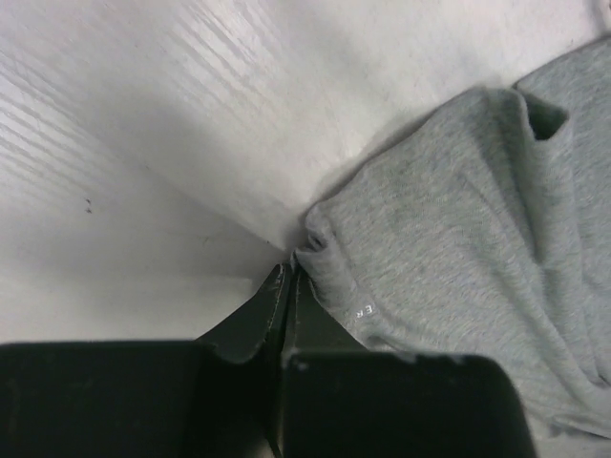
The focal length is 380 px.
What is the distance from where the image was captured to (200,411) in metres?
0.037

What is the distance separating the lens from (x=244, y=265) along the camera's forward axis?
0.142 meters

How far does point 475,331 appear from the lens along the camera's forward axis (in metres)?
0.215

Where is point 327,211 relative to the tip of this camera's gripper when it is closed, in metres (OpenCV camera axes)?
(0.014, -0.025, -0.008)

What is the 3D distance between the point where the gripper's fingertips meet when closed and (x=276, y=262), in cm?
0.8

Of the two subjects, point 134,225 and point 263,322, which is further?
point 134,225

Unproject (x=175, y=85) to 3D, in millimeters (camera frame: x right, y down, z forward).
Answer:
(-36, -41, 104)

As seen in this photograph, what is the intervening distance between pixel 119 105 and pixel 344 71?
68 mm

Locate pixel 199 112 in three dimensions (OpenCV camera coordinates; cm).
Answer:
(-3.1, -3.6, 11.0)

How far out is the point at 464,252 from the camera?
0.587ft

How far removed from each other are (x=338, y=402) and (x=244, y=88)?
10.1cm

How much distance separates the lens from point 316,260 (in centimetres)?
14.5

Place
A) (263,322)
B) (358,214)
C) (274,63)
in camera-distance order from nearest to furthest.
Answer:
(263,322) < (274,63) < (358,214)

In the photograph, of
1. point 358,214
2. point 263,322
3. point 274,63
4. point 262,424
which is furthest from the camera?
point 358,214

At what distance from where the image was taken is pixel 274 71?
11.2 centimetres

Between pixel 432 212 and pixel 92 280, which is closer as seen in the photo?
pixel 92 280

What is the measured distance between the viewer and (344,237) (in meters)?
0.149

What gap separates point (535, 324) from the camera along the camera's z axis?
0.217 m

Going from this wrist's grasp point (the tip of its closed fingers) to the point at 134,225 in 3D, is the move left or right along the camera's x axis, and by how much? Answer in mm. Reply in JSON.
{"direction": "left", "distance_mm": 49}

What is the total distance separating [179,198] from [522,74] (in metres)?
0.140

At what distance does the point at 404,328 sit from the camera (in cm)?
19.3

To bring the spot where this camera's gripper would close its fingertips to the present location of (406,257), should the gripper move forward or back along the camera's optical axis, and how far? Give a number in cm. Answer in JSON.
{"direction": "forward", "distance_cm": 2.0}

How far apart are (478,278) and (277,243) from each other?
11.2cm

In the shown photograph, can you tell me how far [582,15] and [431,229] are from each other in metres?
0.100

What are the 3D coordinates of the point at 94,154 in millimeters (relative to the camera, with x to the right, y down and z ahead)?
(-59, -22, 104)

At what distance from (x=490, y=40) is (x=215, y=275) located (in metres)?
0.132

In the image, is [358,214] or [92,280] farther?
[358,214]
